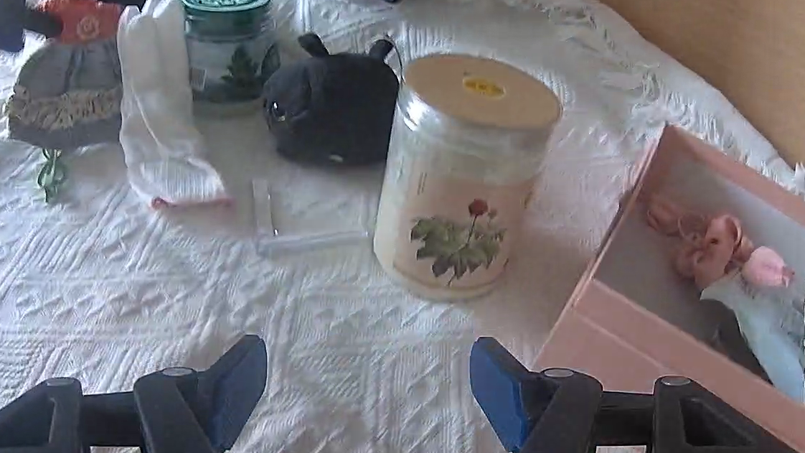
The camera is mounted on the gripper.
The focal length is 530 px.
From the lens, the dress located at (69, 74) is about 31 cm away.
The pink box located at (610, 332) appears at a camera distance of 19 cm.
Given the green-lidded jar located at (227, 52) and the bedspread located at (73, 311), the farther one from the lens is the green-lidded jar.
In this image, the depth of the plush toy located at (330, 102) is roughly 29 cm.
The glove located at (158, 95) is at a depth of 32 cm.
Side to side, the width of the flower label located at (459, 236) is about 5 cm.
